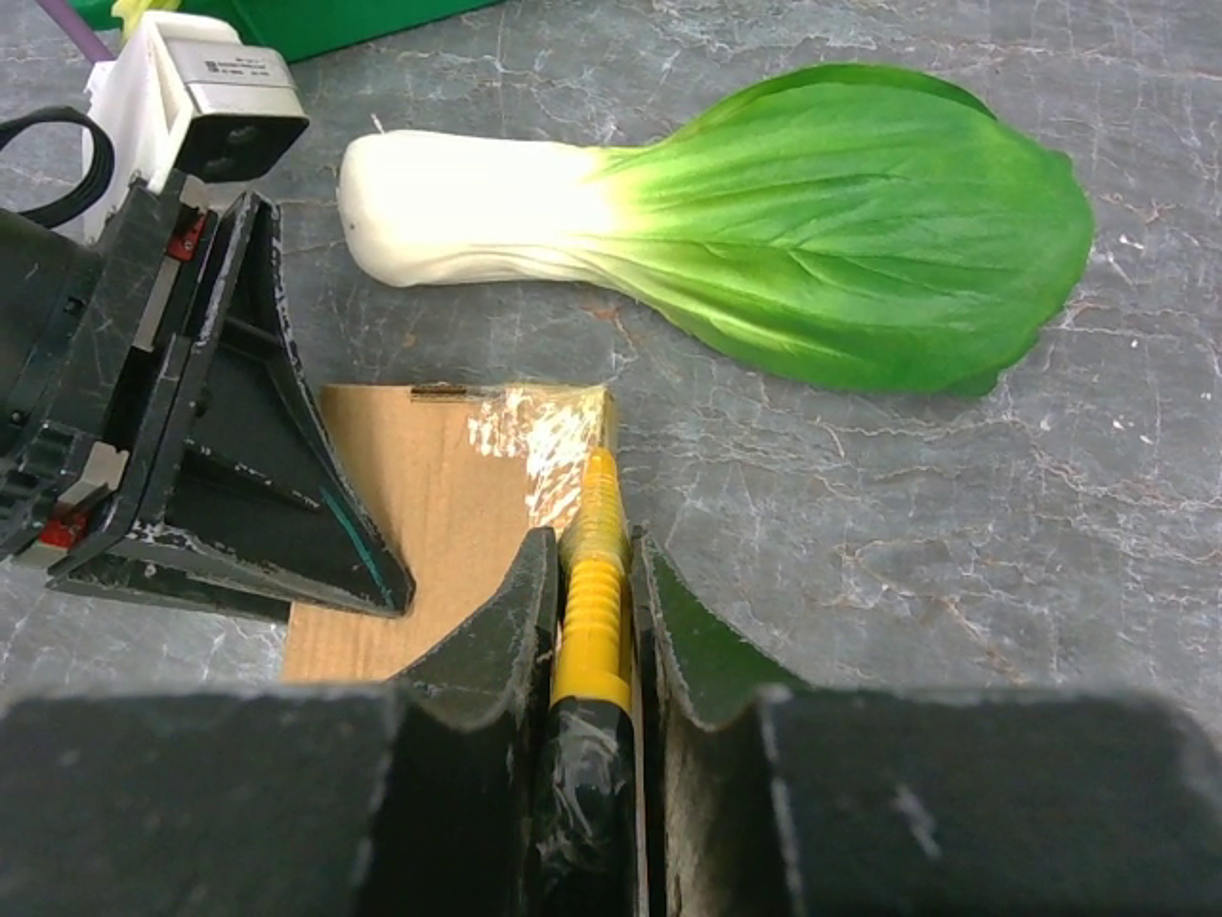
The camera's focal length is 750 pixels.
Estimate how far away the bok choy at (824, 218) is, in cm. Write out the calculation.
Actual size ~ 19.1 cm
Opposite edges: (482, 137), (1078, 279)
Size in the image = sqrt((1078 - 482)**2 + (279 - 137)**2) = 613 px
Depth = focal length * actual size / size in the image = 750 * 19.1 / 613 = 23.4 cm
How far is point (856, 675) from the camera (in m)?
0.253
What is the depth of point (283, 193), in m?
0.310
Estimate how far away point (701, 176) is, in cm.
22.7
